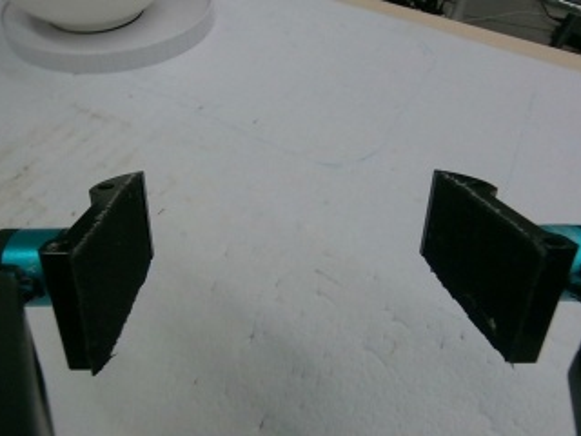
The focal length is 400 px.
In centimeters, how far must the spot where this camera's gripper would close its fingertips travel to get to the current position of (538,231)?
5.9

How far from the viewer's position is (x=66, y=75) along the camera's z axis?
0.266 meters

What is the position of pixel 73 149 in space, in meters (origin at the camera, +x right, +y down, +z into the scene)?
(-0.127, -0.040, 0.220)

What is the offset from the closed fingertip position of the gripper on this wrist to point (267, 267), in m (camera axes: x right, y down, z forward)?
(-0.009, 0.017, 0.069)

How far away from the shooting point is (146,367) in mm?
148

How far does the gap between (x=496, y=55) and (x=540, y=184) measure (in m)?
0.139

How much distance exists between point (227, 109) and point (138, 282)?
176 mm

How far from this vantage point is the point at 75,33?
0.277m

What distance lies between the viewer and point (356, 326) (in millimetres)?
167

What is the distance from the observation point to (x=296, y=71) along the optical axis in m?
0.286

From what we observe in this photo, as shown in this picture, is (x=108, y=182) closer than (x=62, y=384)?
Yes

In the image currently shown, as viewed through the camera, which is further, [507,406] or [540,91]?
[540,91]

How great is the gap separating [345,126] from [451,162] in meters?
0.065

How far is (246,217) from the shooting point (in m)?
0.199

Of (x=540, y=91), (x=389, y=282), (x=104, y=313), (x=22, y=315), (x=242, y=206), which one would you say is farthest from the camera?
(x=540, y=91)

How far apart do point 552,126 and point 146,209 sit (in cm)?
26.4

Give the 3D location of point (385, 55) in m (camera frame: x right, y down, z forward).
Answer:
(0.072, -0.124, 0.308)

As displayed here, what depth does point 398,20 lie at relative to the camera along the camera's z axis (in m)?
0.346

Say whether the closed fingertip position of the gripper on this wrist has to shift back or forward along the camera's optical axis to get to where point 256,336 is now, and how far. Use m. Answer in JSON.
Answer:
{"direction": "forward", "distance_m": 0.048}

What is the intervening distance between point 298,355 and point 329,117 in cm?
15.5

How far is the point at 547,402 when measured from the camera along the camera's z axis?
6.11 inches

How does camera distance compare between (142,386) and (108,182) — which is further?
(142,386)

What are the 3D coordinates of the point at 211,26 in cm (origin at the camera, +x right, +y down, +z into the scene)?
(-6.6, -15.9, 32.1)

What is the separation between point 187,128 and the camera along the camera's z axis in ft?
0.783

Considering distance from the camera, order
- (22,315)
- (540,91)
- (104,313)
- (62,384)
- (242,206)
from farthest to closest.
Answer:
(540,91), (242,206), (62,384), (104,313), (22,315)

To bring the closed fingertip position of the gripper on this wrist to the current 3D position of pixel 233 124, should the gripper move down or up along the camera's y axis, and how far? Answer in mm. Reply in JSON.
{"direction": "up", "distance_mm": 65}

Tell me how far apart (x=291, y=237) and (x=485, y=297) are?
11.1 centimetres
